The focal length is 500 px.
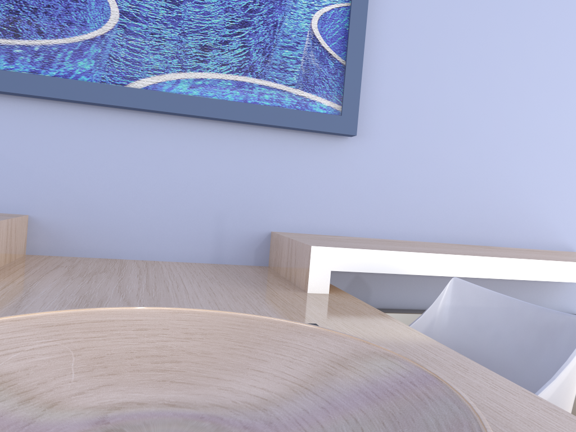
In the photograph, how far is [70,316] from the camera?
0.58 meters

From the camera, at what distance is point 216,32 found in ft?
5.17

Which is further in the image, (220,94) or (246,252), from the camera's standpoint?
(246,252)

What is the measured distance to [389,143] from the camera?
5.98 feet

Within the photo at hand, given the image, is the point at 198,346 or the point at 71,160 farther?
the point at 71,160

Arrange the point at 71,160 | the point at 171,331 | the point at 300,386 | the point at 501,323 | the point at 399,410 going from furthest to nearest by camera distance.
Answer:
the point at 71,160
the point at 501,323
the point at 171,331
the point at 300,386
the point at 399,410

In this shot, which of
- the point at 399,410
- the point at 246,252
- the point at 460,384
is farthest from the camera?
the point at 246,252

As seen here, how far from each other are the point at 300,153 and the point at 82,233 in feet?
2.49

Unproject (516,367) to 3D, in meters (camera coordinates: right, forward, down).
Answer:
(0.49, 1.08, 0.33)

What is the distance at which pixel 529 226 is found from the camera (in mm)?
1997

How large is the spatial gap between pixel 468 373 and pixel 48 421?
0.57 metres

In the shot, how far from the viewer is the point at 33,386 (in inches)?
18.4

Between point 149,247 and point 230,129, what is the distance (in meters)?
0.47

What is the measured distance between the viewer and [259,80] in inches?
63.7

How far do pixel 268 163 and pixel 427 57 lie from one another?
722mm

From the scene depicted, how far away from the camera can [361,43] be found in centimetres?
170

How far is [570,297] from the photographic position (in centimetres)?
207

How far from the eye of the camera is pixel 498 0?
1.91 metres

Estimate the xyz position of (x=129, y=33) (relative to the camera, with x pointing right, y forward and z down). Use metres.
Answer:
(-0.48, 1.51, -0.55)

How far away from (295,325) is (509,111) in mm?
1675

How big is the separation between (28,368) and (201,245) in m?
1.18

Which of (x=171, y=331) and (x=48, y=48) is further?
(x=48, y=48)

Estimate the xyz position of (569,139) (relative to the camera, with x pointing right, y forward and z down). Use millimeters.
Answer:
(1142, 2023, -309)
